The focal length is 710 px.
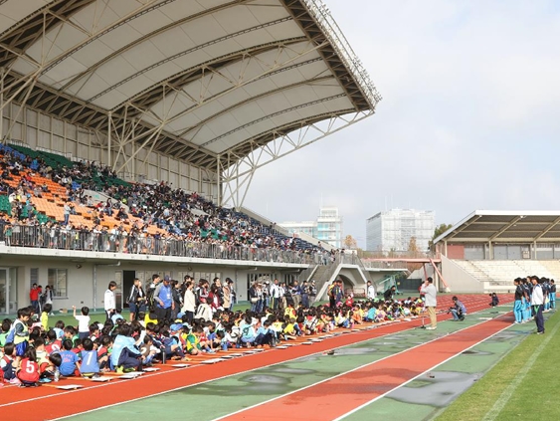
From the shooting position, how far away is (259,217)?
212ft

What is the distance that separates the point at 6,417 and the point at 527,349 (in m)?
12.1

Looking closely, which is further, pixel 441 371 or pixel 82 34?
pixel 82 34

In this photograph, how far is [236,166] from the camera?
61.5 metres

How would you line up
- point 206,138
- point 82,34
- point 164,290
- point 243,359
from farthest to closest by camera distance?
point 206,138
point 82,34
point 164,290
point 243,359

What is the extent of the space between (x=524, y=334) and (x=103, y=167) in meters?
32.1

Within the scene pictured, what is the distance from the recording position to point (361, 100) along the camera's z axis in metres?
49.5

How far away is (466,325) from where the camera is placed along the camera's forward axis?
25.9 metres

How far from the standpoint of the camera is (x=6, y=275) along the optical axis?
28242 millimetres

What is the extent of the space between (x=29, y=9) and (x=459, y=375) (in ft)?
80.9

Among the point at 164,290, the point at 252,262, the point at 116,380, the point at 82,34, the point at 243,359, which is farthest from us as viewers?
the point at 252,262

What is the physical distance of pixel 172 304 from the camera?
19714 mm

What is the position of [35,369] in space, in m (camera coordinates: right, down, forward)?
(-4.31, 2.81, 12.35)

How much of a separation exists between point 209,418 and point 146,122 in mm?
39860

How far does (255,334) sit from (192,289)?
11.4 ft

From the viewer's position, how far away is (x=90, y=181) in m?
41.5

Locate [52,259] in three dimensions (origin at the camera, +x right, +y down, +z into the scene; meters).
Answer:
(-9.74, 2.08, 30.04)

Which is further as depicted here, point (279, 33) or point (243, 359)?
point (279, 33)

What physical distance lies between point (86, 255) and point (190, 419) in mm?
20640

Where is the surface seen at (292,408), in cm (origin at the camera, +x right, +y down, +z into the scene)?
(19, 285, 1014)

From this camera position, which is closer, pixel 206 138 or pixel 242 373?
pixel 242 373

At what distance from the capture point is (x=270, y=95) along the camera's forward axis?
48.4m

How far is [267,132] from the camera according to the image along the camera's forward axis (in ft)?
182
